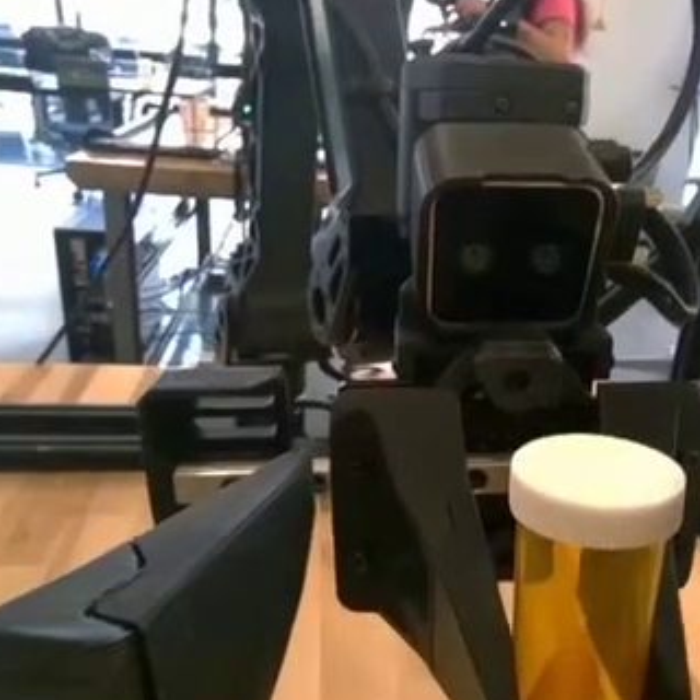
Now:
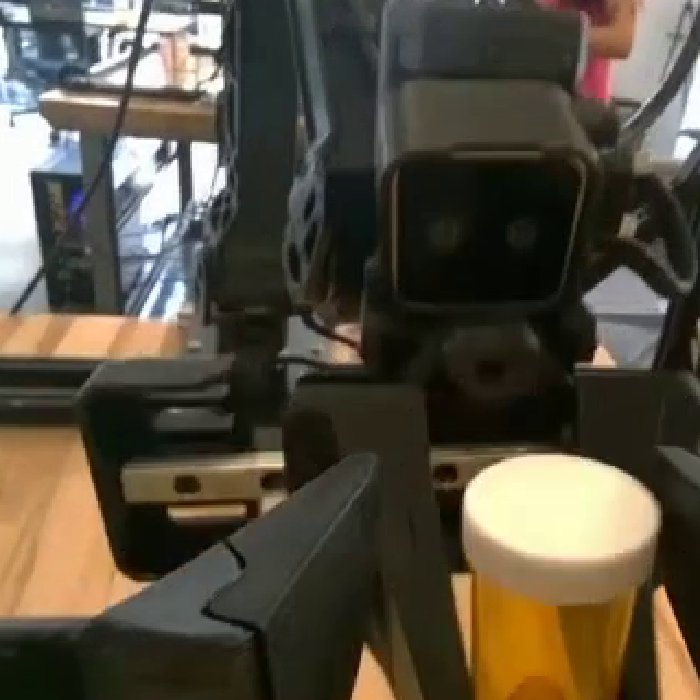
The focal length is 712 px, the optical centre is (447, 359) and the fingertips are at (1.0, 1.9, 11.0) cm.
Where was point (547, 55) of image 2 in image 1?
[554, 105]
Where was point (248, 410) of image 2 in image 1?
[286, 424]
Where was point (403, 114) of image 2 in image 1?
[436, 150]
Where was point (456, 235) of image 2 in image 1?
[485, 258]
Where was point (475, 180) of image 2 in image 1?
[504, 207]
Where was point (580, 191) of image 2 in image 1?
[599, 218]
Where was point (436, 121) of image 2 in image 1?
[467, 154]
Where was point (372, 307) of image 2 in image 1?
[407, 327]
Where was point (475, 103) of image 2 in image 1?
[501, 140]
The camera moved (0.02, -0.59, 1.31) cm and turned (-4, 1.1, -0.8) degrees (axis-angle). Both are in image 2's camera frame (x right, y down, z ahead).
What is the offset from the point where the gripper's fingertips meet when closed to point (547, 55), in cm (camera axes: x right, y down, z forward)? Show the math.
Match in image 1: (554, 105)
Lens distortion: small
With the camera's turn undone = (554, 105) rotated by (4, -1.1, 0.8) degrees = (547, 50)
Shift in y = 50 − 55 = -5 px, too small to triangulate
Depth ≈ 20.2 cm
Right of the camera = (x − centre x) × depth ÷ focal length = (547 − 447) × 20.2 ÷ 712 = 2.8 cm
Down from the camera = (y − centre y) × depth ÷ focal length = (55 − 359) × 20.2 ÷ 712 = -8.6 cm
From the fingertips = (right, down, depth) − fingertips = (2.8, -8.6, 20.2) − (1.0, 1.9, 11.0) = (1.8, -10.5, 9.2) cm
Between the fingers? no
